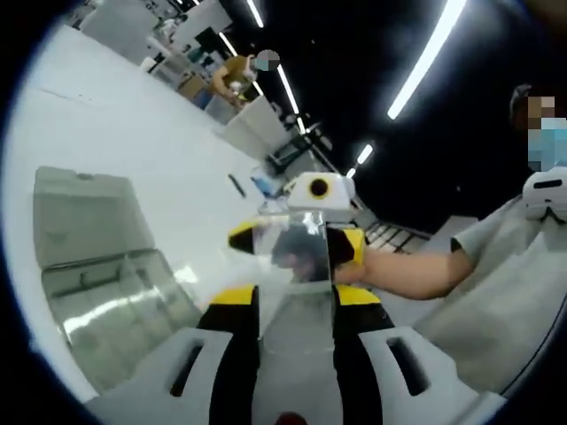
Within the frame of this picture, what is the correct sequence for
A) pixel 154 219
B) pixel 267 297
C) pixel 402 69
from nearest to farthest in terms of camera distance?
1. pixel 267 297
2. pixel 154 219
3. pixel 402 69

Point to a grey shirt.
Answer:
(496, 283)

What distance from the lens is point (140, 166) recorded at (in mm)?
283

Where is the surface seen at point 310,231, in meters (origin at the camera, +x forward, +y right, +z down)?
(0.103, 0.010, 0.014)

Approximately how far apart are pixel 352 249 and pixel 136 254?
0.211 metres

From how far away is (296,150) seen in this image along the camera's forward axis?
2274mm

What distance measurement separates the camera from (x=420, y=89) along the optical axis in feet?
6.211

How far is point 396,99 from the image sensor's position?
6.454ft

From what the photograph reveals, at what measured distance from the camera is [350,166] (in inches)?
214.26

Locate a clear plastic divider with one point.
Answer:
(297, 266)

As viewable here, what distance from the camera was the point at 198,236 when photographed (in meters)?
0.331

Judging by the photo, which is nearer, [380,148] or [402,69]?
[402,69]

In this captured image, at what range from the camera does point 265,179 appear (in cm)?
127.0

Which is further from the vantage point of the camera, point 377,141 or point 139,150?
point 377,141

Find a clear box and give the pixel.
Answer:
(115,301)

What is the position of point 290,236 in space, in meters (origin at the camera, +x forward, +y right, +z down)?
(0.103, -0.001, 0.017)

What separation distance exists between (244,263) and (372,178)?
520.3 centimetres

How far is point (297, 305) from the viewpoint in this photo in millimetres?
94

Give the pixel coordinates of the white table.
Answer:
(133,124)

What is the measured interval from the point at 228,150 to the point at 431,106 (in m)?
2.873

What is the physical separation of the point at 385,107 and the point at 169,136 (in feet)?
11.673
